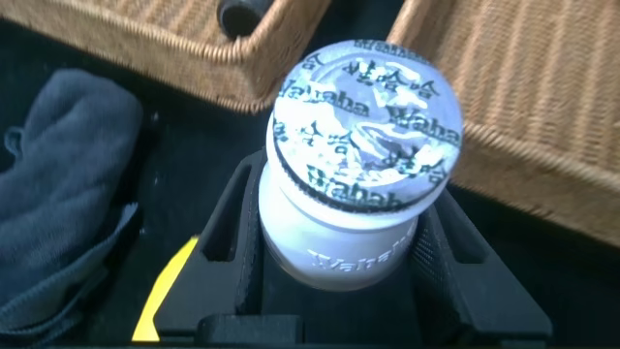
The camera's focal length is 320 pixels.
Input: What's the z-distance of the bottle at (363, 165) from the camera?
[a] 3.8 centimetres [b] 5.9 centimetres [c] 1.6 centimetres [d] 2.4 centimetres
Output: [b]
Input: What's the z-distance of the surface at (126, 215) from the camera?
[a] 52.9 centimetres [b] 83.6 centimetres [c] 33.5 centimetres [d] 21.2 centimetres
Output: [d]
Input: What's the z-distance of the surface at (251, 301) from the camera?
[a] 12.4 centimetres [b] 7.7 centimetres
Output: [b]
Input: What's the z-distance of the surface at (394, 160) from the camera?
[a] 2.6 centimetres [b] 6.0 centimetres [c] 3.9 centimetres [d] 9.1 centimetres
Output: [b]
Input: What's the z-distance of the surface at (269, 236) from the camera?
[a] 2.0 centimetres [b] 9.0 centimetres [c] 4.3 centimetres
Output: [b]
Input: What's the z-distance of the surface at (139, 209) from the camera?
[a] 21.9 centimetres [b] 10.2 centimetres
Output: [a]
